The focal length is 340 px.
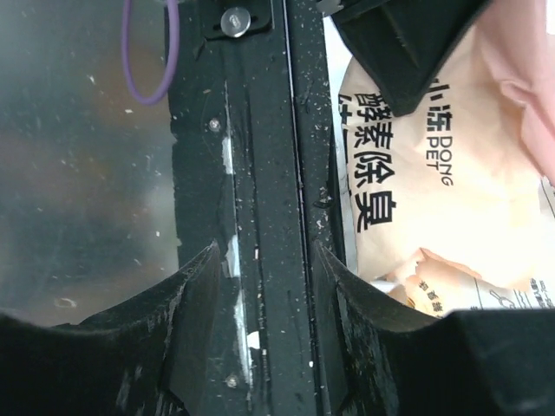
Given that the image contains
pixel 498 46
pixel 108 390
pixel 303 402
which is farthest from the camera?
pixel 303 402

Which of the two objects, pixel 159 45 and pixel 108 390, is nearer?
pixel 108 390

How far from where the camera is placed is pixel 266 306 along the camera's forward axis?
311 mm

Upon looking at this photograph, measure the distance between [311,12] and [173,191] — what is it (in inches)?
8.55

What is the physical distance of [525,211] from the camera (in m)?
0.174

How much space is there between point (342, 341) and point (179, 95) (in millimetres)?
320

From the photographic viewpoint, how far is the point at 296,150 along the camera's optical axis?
31.9cm

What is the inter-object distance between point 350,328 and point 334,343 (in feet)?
0.076

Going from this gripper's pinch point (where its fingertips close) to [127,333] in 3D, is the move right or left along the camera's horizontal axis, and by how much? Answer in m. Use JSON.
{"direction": "left", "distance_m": 0.021}

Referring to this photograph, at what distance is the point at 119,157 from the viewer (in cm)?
35.3

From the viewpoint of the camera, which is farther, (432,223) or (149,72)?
(149,72)

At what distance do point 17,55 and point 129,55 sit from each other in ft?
0.495

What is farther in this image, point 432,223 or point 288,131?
point 288,131

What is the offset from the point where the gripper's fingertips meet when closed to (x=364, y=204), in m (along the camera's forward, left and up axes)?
(0.037, -0.052, 0.022)

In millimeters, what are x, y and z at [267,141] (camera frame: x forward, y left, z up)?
(321, 12, 64)

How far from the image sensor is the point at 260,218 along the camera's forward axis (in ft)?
1.042

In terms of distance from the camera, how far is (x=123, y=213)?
347 mm

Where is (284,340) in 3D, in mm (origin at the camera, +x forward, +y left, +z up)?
(307, -5, -118)

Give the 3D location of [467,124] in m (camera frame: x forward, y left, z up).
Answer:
(0.187, -0.104, 0.047)

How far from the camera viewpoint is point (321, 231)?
12.40 inches

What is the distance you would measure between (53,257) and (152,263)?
121 millimetres

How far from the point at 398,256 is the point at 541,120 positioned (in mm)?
93

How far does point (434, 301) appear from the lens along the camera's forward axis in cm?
17.1

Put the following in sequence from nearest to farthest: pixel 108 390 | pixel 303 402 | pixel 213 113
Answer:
pixel 108 390 → pixel 303 402 → pixel 213 113

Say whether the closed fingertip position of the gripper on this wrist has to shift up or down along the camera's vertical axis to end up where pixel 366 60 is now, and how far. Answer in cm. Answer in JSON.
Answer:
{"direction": "up", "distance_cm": 9.9}

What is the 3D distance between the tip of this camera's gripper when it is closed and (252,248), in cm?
17.1

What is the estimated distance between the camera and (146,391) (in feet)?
0.220
